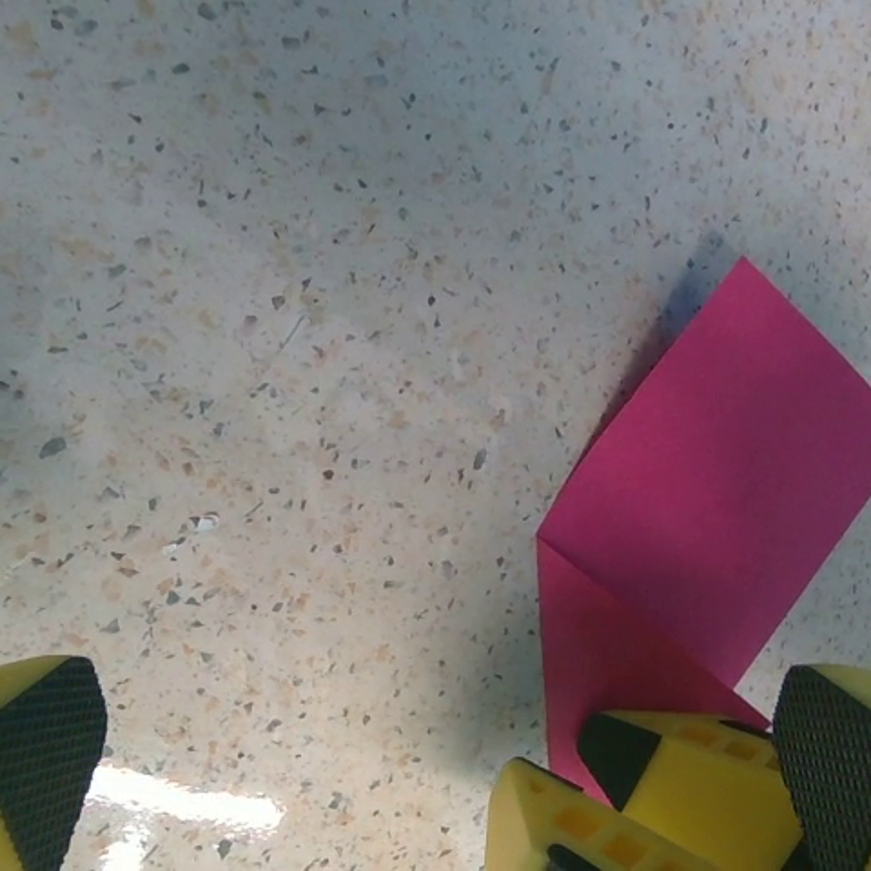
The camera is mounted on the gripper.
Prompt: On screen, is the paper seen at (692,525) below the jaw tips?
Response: No.

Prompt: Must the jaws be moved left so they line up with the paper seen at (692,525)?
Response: no

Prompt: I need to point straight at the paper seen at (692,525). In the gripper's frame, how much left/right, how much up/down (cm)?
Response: Right: 7.8 cm, down: 5.1 cm.

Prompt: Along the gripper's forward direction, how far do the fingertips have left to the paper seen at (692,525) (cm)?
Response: Roughly 11.6 cm.

